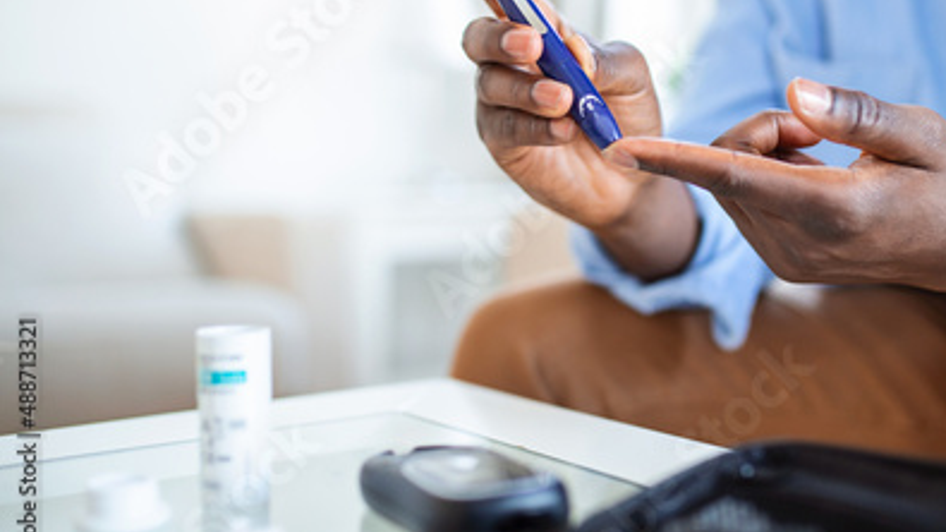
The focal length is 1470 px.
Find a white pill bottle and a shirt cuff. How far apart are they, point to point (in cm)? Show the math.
White pill bottle: at (233, 427), depth ≈ 68.0 cm
Shirt cuff: at (698, 281), depth ≈ 95.9 cm
Gap across the image ≈ 24.0 cm
Depth gap = 95.9 − 68.0 = 27.9 cm
Distance = √(gap across the image² + depth gap²) = √(24.0² + 27.9²) = 36.8 cm
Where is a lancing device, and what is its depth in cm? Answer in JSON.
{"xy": [559, 63], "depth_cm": 77.6}
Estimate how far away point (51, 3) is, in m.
1.423
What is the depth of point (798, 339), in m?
0.992
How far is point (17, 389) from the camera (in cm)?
119.9
